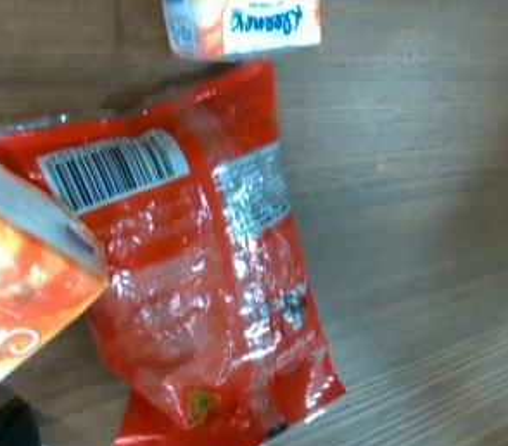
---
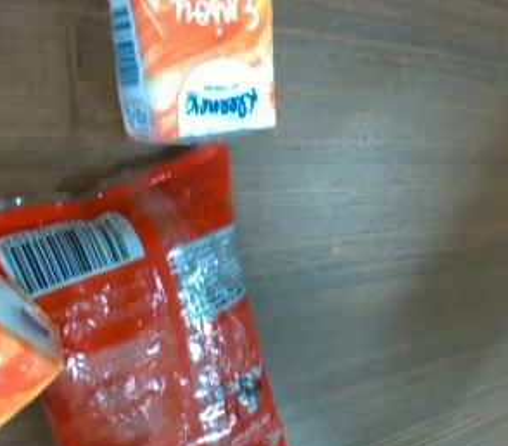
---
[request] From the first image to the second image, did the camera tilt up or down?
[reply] up
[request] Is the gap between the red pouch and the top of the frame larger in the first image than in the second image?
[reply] no
